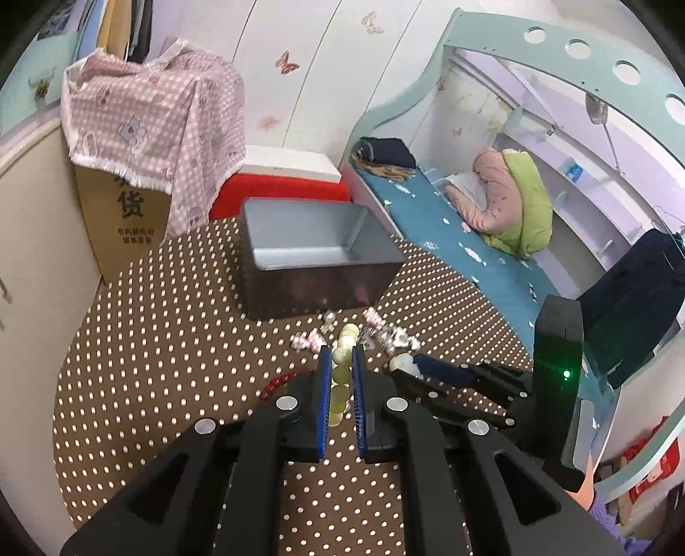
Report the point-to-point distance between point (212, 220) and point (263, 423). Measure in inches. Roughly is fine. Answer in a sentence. The distance is about 52 inches.
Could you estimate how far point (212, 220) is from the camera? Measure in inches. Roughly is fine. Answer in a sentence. I'd say 46 inches.
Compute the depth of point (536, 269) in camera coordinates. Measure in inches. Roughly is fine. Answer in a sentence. That's 56 inches.
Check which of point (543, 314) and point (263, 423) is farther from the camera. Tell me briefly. Point (543, 314).
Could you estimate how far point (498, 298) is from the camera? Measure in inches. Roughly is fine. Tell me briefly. 39 inches.
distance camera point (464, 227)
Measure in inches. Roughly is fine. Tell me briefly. Close to 53 inches.
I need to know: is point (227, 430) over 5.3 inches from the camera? No.
